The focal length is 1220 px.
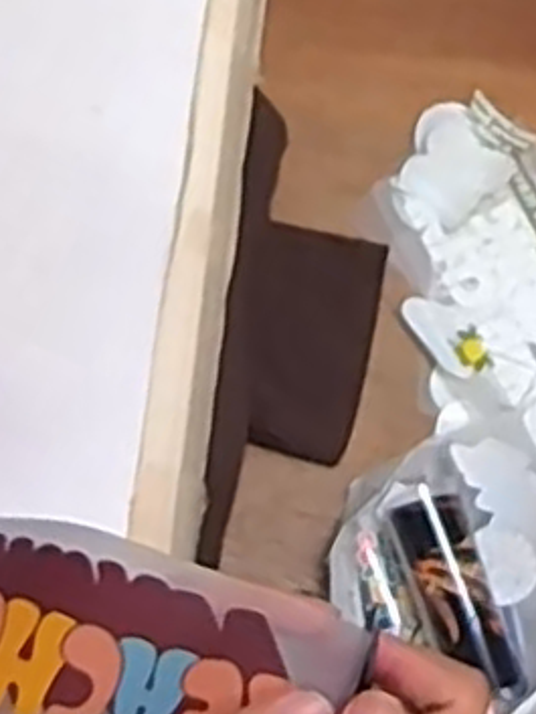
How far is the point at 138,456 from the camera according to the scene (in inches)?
26.88

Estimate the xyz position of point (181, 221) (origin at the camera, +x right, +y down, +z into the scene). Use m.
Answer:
(-0.051, -0.080, 0.726)

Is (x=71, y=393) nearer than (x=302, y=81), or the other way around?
(x=71, y=393)

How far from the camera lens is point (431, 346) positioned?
901 millimetres

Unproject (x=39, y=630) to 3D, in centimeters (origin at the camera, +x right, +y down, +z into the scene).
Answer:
(-6.4, 7.7, 34.0)

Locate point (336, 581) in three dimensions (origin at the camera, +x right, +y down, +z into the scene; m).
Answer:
(0.047, 0.153, 0.822)

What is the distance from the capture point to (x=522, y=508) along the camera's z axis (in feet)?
2.705

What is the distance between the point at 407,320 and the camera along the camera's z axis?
90.5cm

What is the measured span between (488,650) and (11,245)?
15.65 inches

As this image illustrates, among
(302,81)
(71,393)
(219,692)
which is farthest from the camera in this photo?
(302,81)

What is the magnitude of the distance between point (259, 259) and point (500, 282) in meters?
0.195

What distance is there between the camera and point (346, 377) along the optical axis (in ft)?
2.884

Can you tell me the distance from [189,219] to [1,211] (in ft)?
0.364

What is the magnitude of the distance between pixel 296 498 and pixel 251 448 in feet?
0.158

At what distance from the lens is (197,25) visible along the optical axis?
2.517 feet

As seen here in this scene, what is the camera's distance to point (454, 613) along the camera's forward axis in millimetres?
795

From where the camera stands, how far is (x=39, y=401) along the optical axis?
704 millimetres

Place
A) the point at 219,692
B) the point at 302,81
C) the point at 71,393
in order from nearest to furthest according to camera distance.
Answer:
1. the point at 219,692
2. the point at 71,393
3. the point at 302,81

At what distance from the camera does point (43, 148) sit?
2.426 ft

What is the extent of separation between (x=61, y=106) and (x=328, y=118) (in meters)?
0.279

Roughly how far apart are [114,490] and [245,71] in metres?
0.280

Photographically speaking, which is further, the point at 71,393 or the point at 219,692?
the point at 71,393
